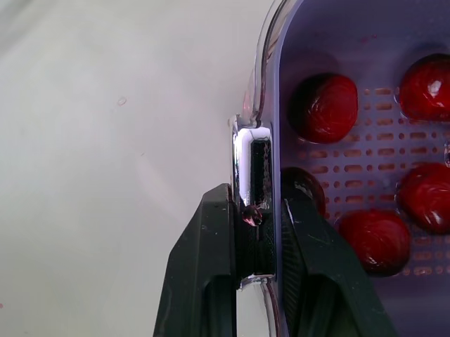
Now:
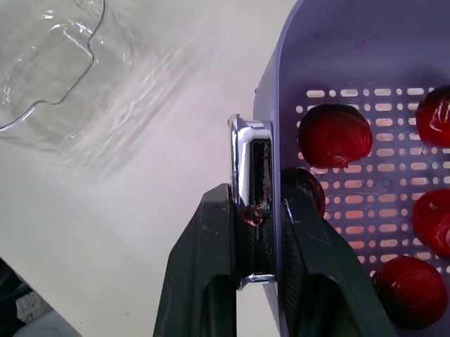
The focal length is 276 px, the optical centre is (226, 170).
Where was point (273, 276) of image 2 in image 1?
on the gripper
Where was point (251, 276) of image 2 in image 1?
on the gripper
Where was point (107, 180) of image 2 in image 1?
out of view
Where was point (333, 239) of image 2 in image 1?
on the gripper
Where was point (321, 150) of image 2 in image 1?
moved
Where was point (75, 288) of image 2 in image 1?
out of view
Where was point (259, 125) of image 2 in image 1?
moved
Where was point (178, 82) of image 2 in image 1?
out of view
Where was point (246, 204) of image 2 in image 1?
moved
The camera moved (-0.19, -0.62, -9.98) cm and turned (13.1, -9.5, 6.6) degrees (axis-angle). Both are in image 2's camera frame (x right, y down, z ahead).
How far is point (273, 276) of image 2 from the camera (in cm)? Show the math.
In image 1: it moves with the camera, so can't triangulate
Depth by eye ≈ 7.0 cm
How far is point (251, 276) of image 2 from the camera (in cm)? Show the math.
In image 1: it moves with the camera, so can't triangulate
Depth by eye ≈ 7.0 cm
